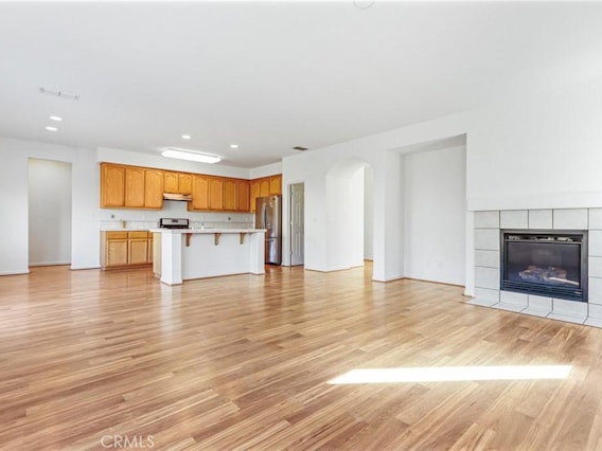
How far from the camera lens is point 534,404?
1.89 m

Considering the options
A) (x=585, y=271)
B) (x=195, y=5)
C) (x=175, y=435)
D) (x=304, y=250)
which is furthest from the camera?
(x=304, y=250)

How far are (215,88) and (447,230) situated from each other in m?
4.35

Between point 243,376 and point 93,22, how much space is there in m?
2.96

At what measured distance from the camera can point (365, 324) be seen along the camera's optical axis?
10.8ft

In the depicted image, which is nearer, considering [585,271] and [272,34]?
[272,34]

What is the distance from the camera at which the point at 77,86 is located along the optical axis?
12.1 ft

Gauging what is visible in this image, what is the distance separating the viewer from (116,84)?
3.67 metres

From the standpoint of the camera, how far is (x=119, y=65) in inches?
127

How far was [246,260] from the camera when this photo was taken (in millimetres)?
6511

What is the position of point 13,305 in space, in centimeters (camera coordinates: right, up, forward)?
(-359, -100, 388)

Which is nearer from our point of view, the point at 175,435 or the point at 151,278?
the point at 175,435

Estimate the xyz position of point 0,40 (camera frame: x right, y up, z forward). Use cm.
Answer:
(-264, 163, 274)

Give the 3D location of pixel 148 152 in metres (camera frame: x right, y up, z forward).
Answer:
(-3.58, 1.70, 7.41)

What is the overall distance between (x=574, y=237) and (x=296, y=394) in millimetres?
3772

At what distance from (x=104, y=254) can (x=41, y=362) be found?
5.17 m

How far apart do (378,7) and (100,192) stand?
700cm

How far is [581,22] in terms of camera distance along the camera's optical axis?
265 cm

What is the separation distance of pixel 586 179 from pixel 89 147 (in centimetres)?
866

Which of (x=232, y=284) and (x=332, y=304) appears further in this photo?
(x=232, y=284)

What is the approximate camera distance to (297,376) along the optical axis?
2.16 m

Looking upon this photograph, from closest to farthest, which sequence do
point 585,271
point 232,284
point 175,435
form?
point 175,435 → point 585,271 → point 232,284

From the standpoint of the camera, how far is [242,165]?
898cm
